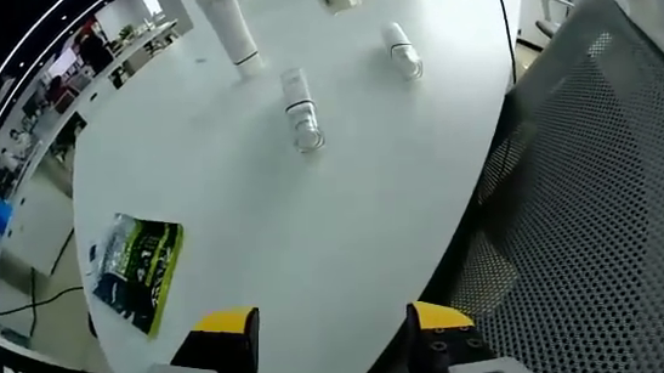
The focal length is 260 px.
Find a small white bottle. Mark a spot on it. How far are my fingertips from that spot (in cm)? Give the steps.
Where the fingertips would meet: pixel (323, 288), depth ≈ 12.4 cm
Small white bottle: pixel (299, 105), depth ≈ 23.7 cm
Forward = object depth − fingertip depth = 23.7 − 12.4 = 11.3 cm
Right of the fingertips ≈ -2.6 cm
Down from the fingertips ≈ -13.1 cm
Distance = √(forward² + right² + down²) = √(11.3² + (-2.6)² + (-13.1)²) = 17.5 cm
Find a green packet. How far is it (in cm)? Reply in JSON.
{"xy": [140, 248], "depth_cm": 21.3}
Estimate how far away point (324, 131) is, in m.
0.247
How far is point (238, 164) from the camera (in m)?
0.249
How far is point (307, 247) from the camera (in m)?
0.184
